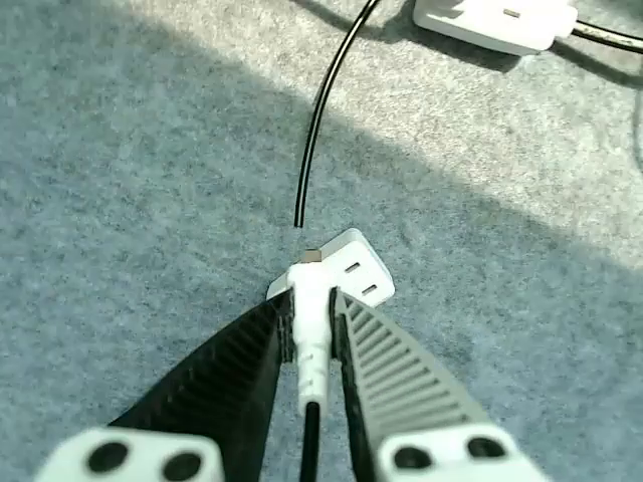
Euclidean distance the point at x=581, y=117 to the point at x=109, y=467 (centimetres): 21
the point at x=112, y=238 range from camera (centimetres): 19
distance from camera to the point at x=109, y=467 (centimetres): 7
